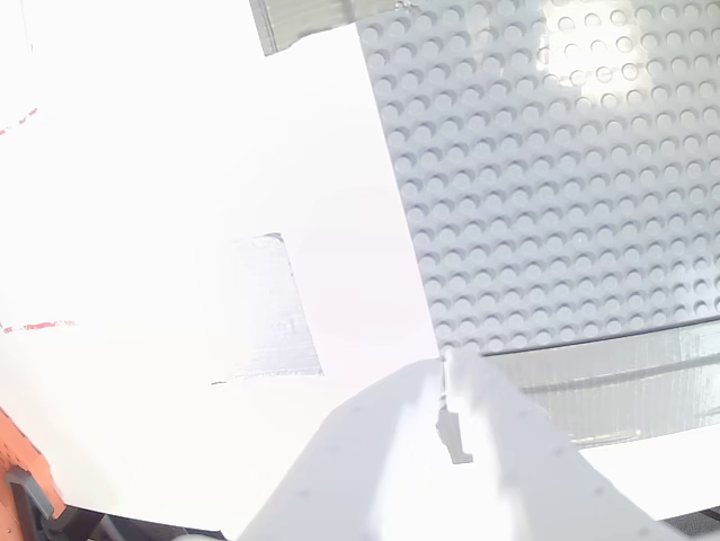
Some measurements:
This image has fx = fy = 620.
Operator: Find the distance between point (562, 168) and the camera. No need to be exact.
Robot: 17 centimeters
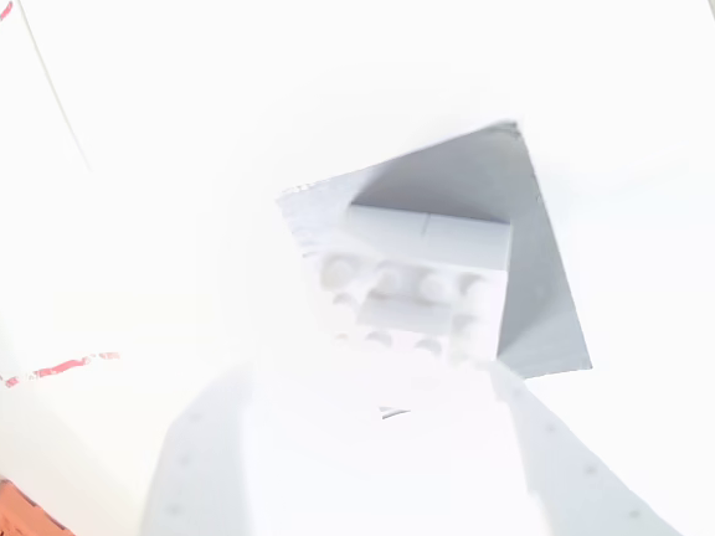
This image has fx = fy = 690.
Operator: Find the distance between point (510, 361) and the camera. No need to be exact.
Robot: 14 centimeters
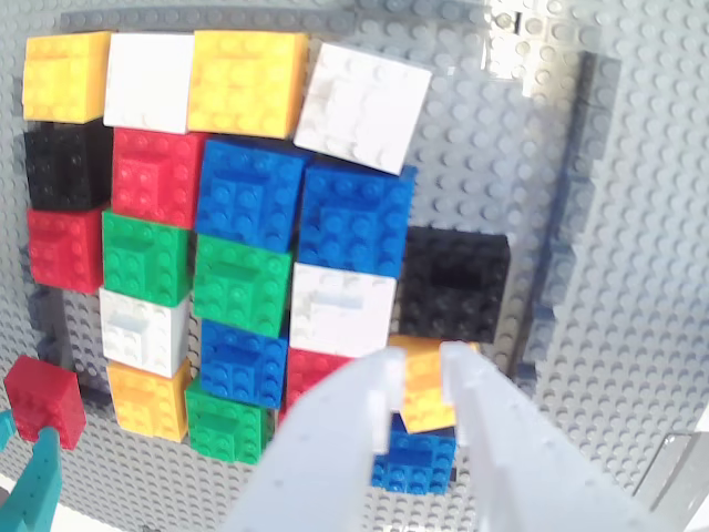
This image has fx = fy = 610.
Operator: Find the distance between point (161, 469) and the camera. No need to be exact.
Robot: 26 centimeters
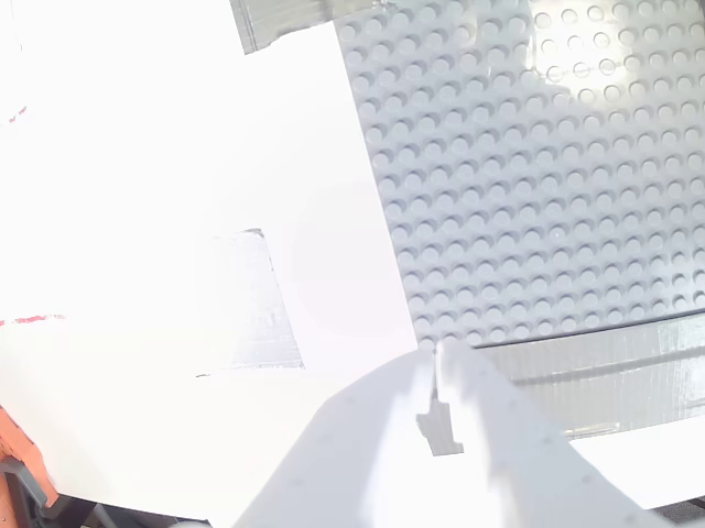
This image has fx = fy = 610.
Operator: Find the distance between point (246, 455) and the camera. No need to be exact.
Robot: 24 centimeters
